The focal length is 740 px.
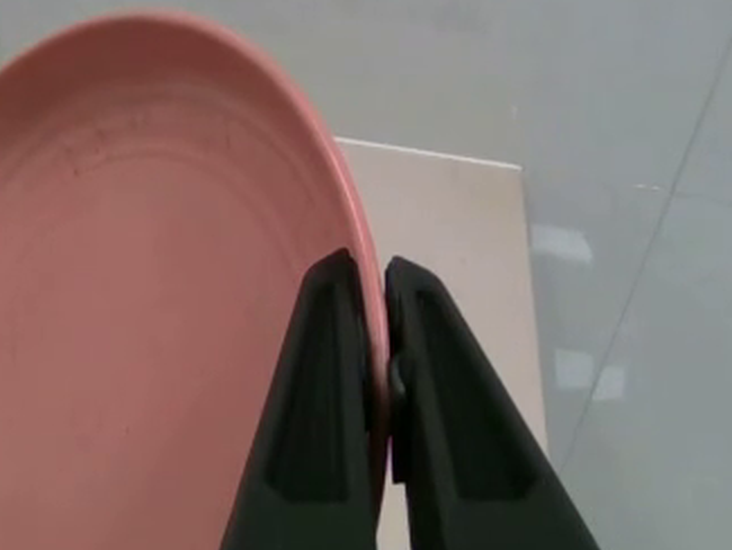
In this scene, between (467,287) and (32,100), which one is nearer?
(32,100)

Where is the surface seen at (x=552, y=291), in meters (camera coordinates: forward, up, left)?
(0.920, -0.022, -0.227)

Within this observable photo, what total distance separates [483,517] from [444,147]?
778mm

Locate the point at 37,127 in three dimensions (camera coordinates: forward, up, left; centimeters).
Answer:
(17.0, 3.5, 7.9)

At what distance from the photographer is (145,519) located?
145 mm

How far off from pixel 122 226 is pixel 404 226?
51.8 centimetres

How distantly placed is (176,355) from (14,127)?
0.07m

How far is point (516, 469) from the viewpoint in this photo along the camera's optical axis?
83mm

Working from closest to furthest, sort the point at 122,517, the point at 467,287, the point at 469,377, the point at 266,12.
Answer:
the point at 469,377
the point at 122,517
the point at 467,287
the point at 266,12

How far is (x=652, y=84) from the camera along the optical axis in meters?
0.76

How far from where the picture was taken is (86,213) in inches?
6.59

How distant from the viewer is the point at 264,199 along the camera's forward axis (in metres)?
0.14

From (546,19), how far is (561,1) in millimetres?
22

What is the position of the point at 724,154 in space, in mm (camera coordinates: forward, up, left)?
(795, 126, -373)

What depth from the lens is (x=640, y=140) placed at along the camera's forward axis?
31.45 inches

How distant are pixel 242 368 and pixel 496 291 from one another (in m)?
0.47

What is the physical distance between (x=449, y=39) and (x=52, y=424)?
681 mm

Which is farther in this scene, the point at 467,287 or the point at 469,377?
the point at 467,287

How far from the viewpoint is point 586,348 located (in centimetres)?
96.5

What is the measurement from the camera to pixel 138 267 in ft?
0.52

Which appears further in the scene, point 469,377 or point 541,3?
point 541,3

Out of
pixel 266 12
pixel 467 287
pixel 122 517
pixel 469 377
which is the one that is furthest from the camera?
pixel 266 12

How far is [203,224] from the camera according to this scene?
152 mm
